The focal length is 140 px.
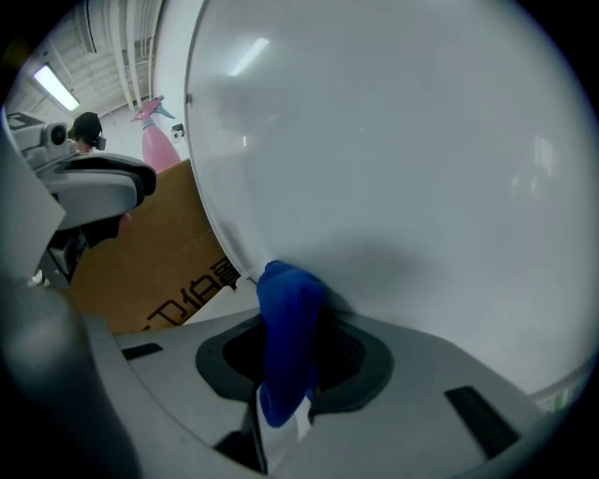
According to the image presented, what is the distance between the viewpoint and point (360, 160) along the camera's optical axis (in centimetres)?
5.5

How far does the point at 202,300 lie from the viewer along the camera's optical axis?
255 millimetres

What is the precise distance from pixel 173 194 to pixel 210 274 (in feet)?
0.554

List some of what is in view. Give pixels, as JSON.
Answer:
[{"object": "blue cloth", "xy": [286, 327]}]

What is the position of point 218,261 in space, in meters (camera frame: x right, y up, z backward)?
(-0.168, -0.046, -0.268)

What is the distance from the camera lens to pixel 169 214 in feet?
0.585

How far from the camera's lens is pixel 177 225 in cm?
19.3

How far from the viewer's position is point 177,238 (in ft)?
0.648

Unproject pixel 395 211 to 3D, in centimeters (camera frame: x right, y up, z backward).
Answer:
(3.9, 1.1, -5.0)

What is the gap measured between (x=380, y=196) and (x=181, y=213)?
10.64 inches

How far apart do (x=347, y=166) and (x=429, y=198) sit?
0.036 m

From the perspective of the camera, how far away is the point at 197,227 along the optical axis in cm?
22.0

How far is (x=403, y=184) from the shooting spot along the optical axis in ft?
0.142

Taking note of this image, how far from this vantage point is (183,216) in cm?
19.7

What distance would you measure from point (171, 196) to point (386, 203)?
0.271 meters
